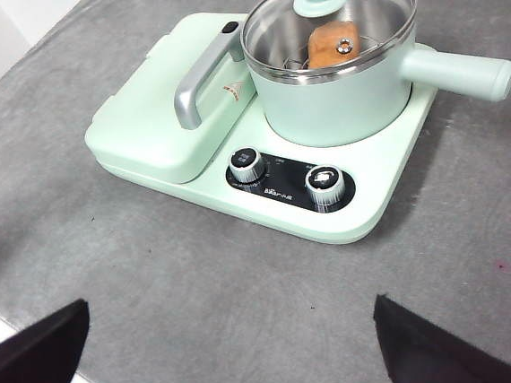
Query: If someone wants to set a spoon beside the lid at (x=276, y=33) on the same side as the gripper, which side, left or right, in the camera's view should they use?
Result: left
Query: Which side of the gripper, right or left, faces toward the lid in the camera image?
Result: right
